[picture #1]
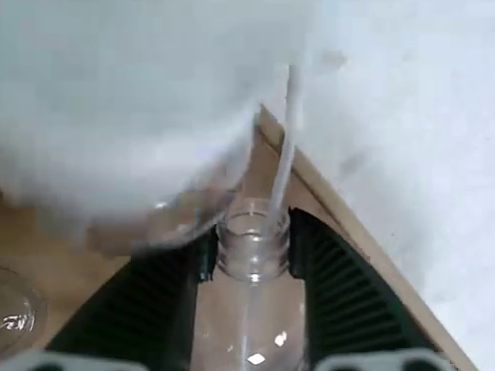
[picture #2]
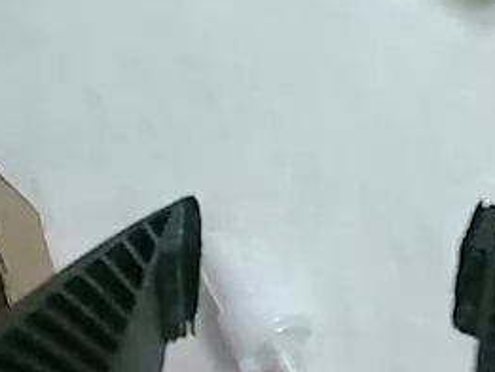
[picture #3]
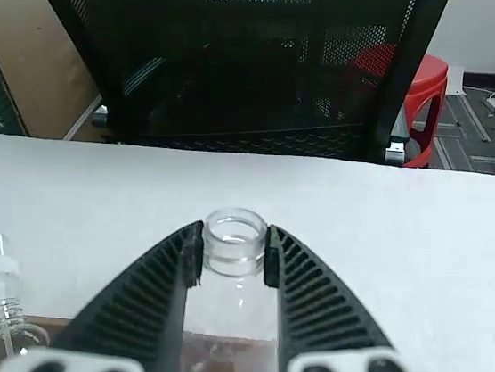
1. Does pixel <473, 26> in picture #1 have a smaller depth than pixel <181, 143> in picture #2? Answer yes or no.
Yes.
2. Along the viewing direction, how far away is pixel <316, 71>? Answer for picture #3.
22.3 inches.
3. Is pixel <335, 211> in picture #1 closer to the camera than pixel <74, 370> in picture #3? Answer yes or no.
No.
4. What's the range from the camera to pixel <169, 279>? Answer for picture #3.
4.3 inches.
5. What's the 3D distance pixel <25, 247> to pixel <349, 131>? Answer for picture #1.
5.2 inches.
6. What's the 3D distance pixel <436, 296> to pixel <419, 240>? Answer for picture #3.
2.4 inches.
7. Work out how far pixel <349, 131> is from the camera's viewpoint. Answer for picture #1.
6.9 inches.
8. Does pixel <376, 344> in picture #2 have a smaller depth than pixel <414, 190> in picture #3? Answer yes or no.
Yes.
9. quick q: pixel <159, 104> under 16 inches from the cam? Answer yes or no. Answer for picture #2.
Yes.
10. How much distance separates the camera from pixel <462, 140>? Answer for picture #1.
7.2 inches.
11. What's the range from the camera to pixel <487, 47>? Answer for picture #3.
81.8 inches.
